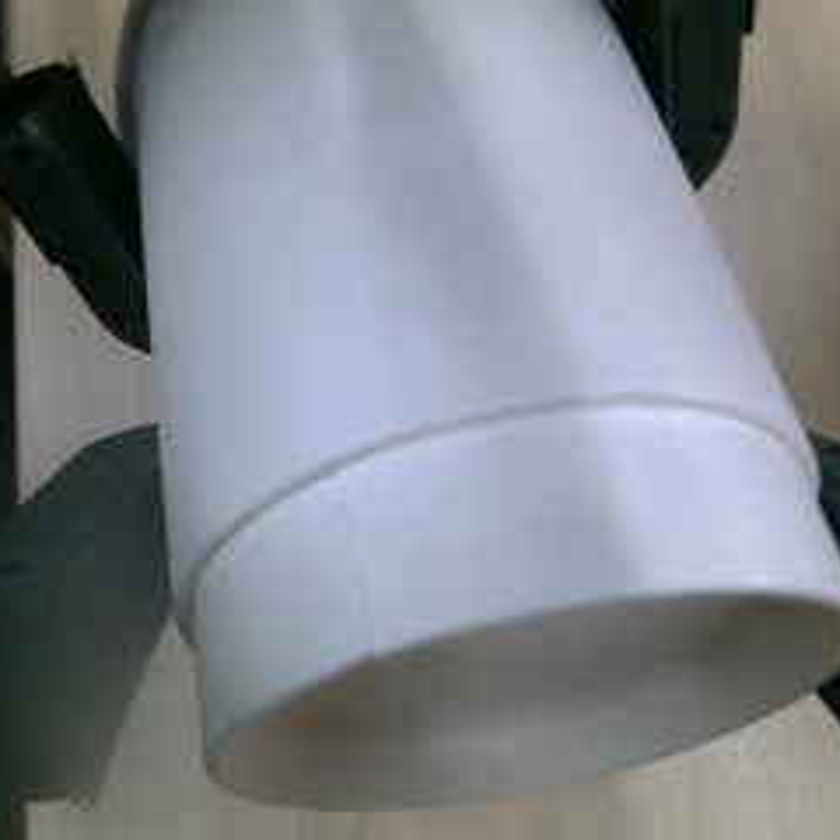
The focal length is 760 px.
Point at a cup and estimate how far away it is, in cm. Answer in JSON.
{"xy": [453, 351], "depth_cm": 5.5}
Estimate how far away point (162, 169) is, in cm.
7.7
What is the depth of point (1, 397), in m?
0.258
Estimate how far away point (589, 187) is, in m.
0.063
